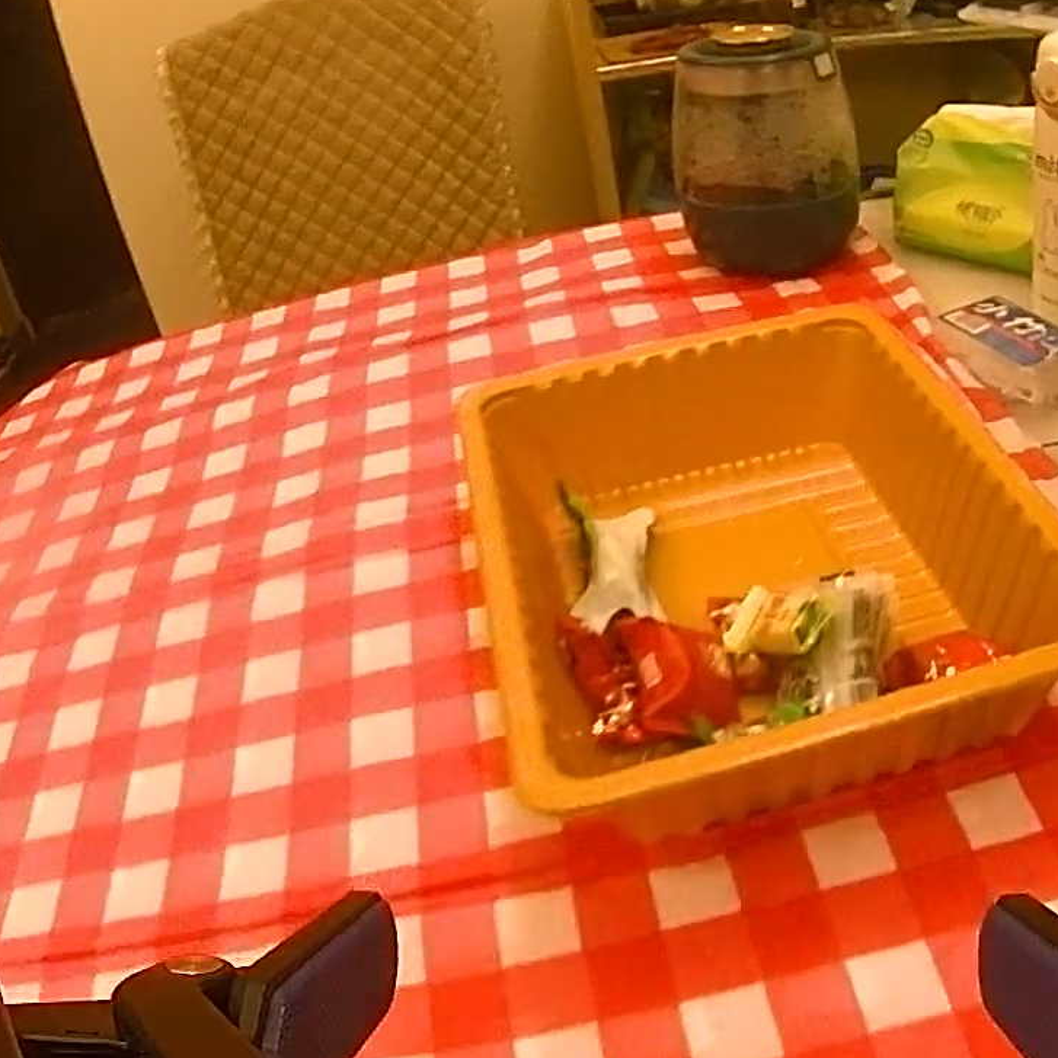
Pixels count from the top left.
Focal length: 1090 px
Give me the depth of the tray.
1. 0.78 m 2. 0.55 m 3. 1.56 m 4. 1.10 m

2

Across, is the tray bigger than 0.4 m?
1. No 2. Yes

1

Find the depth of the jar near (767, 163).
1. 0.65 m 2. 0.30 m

1

